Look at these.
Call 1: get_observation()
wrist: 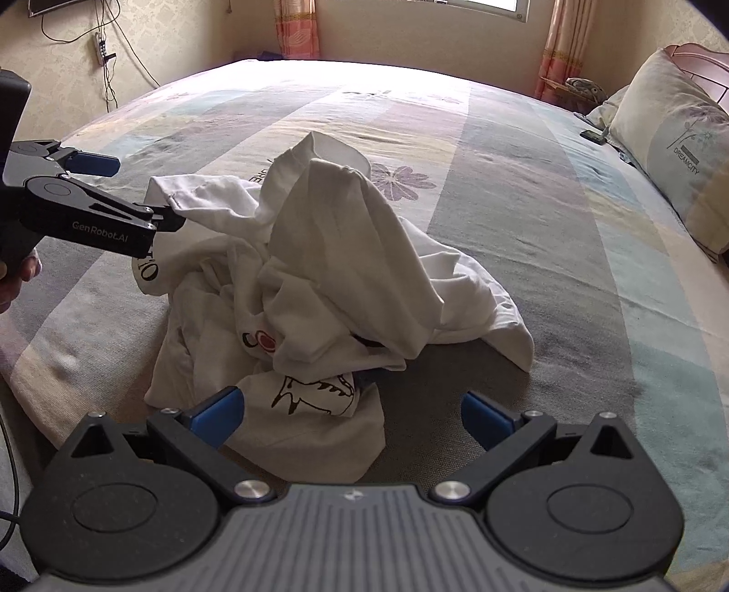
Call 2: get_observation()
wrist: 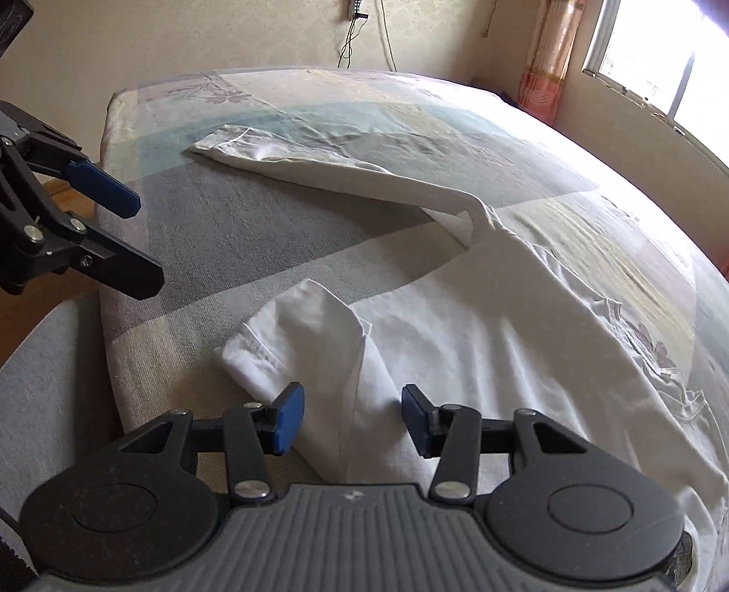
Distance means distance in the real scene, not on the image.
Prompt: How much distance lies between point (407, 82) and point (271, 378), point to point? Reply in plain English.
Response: Estimated: 1.148 meters.

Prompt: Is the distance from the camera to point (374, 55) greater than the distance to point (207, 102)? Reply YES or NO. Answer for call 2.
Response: YES

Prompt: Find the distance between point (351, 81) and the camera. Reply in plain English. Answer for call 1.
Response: That's 0.860 meters.

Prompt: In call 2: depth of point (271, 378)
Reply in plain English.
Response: It's roughly 0.162 meters from the lens.

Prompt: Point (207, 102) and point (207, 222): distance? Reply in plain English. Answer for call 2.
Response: The distance is about 0.459 meters.

